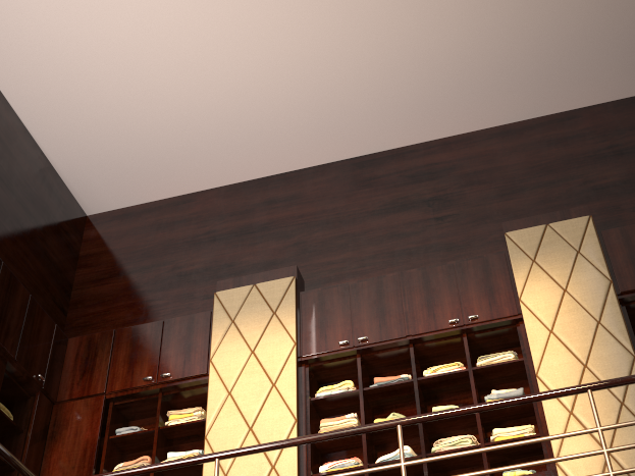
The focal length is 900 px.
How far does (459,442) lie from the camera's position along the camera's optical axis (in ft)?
17.6

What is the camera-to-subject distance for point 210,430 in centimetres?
575

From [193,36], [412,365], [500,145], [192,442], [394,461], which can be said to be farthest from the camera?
[500,145]

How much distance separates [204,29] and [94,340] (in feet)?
7.81

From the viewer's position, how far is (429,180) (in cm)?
720

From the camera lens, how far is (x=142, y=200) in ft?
26.0

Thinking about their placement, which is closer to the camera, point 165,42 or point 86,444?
point 86,444

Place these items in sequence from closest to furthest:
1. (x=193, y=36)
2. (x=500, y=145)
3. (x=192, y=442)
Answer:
1. (x=192, y=442)
2. (x=193, y=36)
3. (x=500, y=145)

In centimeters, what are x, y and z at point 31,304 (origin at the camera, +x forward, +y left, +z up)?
(628, 192, -45)

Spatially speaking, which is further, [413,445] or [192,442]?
[192,442]

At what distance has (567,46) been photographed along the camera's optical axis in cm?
682

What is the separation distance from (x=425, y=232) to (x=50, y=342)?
9.19ft

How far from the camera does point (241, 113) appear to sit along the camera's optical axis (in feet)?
23.8

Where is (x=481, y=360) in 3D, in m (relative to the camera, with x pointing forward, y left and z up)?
(5.71, -1.05, -0.78)

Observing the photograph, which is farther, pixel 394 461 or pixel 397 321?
pixel 397 321

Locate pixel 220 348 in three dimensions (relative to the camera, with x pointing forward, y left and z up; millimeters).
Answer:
(6163, 649, -744)

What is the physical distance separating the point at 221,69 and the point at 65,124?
4.46ft

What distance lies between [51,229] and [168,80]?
5.05 ft

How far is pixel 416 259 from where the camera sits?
6.69 m

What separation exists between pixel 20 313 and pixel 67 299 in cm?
126

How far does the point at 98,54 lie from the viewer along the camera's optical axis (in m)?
6.83

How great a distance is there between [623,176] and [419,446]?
2630 millimetres

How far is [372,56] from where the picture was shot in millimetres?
6874
